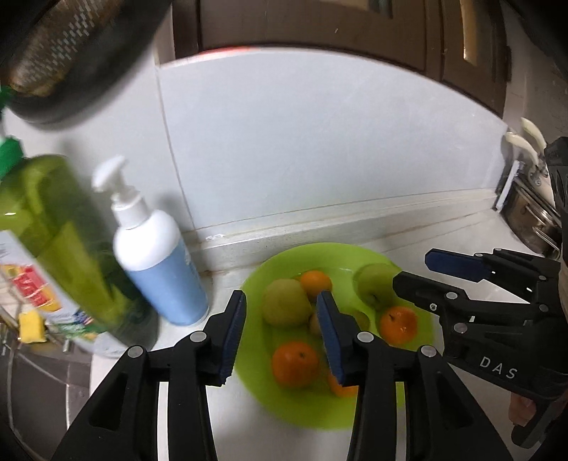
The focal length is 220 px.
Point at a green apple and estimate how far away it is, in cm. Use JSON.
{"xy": [284, 306], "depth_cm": 19.0}
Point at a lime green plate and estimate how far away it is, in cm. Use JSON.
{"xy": [310, 407], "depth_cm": 14.5}
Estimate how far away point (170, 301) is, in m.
0.174
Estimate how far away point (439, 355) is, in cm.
5.9
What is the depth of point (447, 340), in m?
0.068
